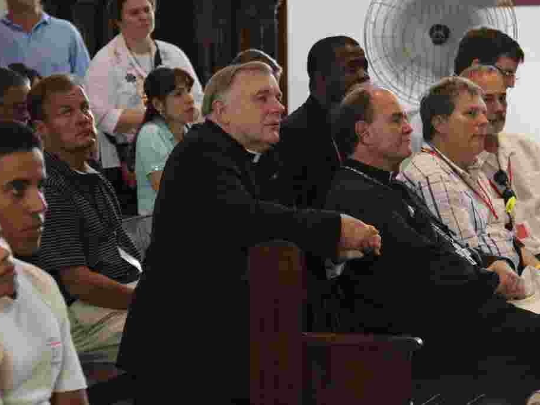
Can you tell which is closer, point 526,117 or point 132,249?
point 132,249

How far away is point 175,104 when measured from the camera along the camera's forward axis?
880cm

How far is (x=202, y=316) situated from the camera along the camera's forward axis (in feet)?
18.3

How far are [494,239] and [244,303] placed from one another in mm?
2304

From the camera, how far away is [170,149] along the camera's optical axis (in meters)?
8.67

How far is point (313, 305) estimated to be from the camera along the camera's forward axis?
19.5 feet

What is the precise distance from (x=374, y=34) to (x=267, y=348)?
18.1ft

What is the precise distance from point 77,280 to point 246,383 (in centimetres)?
84

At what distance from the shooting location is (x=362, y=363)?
5.49 meters

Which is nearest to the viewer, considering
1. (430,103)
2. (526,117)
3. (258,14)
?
(430,103)

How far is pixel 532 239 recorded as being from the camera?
28.8 feet

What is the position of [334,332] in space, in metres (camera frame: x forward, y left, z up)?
(5.87, -0.19, -0.38)

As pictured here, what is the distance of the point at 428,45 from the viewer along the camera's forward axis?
10.7 m

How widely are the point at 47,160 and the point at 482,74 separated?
2761 mm

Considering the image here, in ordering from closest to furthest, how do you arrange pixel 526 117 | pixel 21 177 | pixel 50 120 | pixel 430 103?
1. pixel 21 177
2. pixel 50 120
3. pixel 430 103
4. pixel 526 117

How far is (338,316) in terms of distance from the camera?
615cm

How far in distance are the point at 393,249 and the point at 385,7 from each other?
4.80m

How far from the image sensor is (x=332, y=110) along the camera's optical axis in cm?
787

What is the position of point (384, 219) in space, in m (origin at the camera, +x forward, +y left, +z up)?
(6.20, -0.36, -0.05)

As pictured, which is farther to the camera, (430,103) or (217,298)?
(430,103)

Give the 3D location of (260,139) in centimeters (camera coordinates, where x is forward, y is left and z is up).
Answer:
(589, 3, 19)

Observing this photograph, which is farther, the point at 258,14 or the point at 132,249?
the point at 258,14

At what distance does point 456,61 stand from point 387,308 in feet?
11.5
